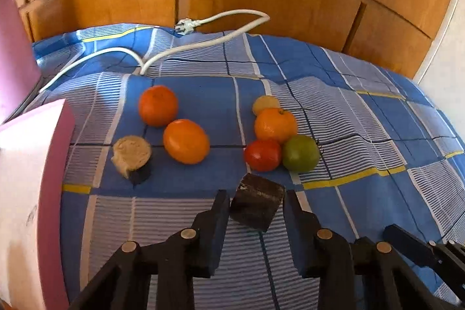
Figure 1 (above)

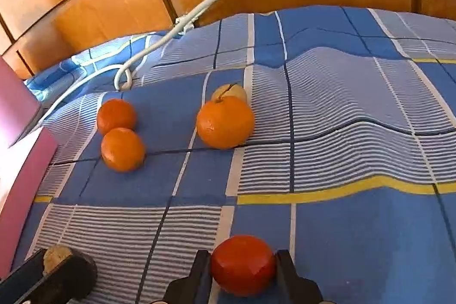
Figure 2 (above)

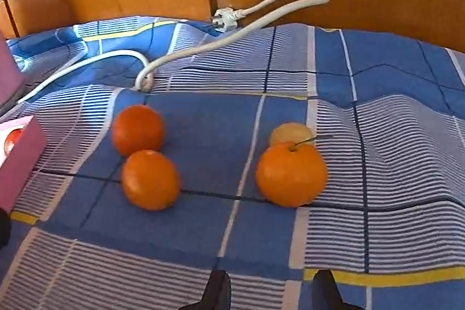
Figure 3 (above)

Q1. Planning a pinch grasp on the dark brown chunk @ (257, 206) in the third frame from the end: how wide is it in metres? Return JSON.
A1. {"value_m": 0.028}

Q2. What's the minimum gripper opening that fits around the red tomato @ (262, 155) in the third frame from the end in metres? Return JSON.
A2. {"value_m": 0.031}

